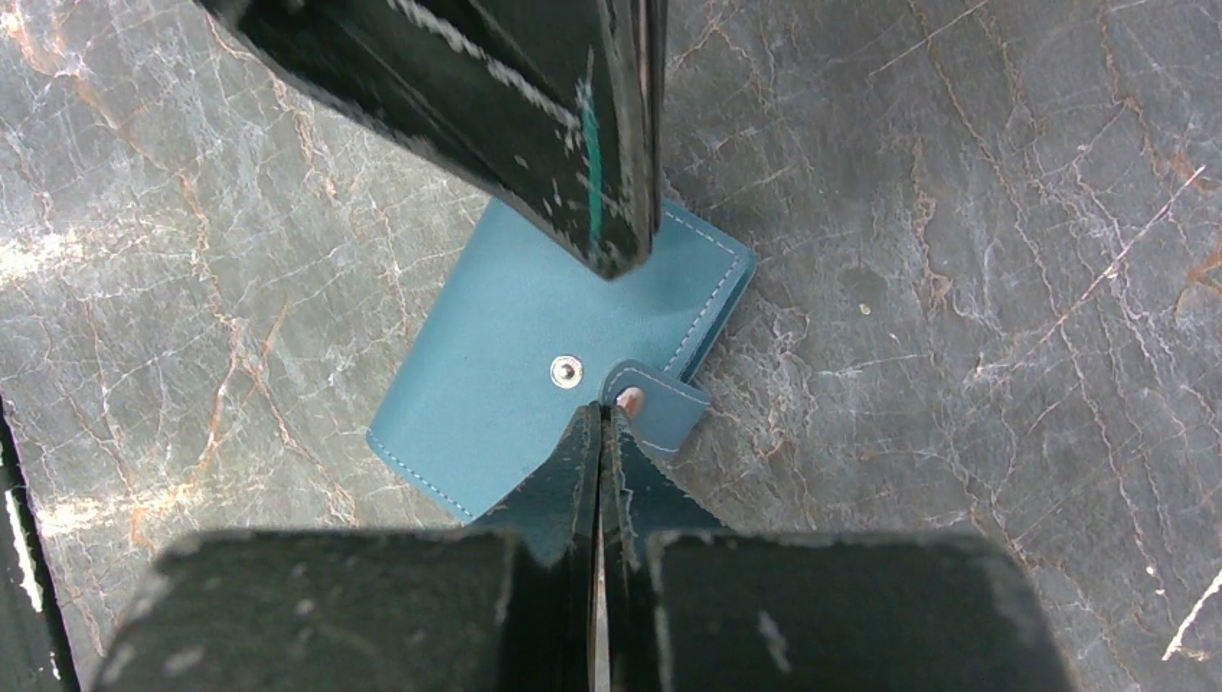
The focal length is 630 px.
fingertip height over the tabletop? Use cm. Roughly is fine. 5
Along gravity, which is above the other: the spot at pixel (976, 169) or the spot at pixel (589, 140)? spot at pixel (589, 140)
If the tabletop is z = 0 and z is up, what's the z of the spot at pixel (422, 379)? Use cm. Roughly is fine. 3
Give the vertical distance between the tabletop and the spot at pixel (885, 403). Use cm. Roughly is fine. 0
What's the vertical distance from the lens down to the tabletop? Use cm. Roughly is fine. 19
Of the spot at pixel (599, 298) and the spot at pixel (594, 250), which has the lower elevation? spot at pixel (599, 298)
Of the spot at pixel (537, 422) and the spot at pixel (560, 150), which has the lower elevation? spot at pixel (537, 422)
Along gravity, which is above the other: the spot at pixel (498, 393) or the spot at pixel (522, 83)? spot at pixel (522, 83)
